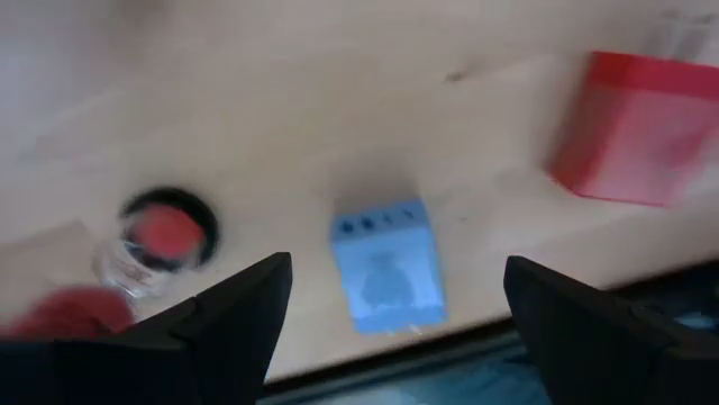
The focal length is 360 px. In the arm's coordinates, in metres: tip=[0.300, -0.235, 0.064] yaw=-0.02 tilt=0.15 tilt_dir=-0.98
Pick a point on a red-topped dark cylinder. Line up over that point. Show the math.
Red-topped dark cylinder: pixel (169, 228)
Where the gripper would land: (372, 180)
Gap right in the picture ≈ -0.095 m
Gap up in the picture ≈ -0.017 m
Picture right, in the arm's axes = (cos(yaw), sin(yaw)) = (cos(-0.02), sin(-0.02)) = (1.000, -0.020)
Picture up, in the arm's axes = (-sin(yaw), cos(yaw)) = (0.020, 1.000)
Move = gap right × picture right + gap up × picture up = -0.095 × (1.000, -0.020) + (-0.017) × (0.020, 1.000) = (-0.095, -0.015) m
New position = tip + move = (0.300, -0.235) + (-0.095, -0.015) = (0.205, -0.250) m
Length of the move = √((-0.095)² + (-0.015)²) = 0.096 m
Lined up before moving (within 0.02 m)? 0.096 ≥ 0.02, so no
